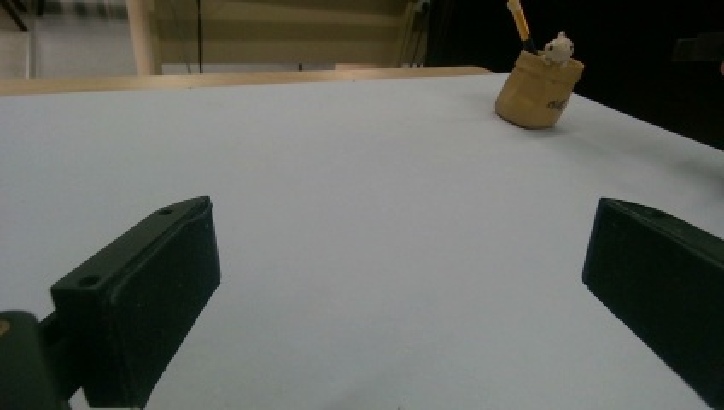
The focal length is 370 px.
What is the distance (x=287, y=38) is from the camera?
156.5cm

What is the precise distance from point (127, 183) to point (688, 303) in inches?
10.29

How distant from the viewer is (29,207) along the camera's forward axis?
197mm

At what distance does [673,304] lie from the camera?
0.240 feet

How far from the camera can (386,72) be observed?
60.3 cm

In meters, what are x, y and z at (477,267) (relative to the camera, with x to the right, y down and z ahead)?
(0.071, 0.038, 0.223)

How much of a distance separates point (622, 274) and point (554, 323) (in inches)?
5.04

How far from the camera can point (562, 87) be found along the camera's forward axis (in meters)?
0.418

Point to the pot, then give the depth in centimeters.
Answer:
(537, 87), 41.6 centimeters

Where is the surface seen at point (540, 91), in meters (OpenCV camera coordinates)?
(0.204, -0.128, 0.416)

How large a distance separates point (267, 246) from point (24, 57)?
2694 millimetres

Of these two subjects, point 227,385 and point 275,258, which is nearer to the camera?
point 227,385

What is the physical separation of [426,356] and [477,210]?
0.135 metres

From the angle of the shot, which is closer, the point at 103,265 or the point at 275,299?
the point at 103,265

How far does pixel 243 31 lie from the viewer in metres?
1.458

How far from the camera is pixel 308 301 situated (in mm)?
181

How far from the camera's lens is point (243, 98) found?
367mm

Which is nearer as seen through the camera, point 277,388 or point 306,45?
point 277,388
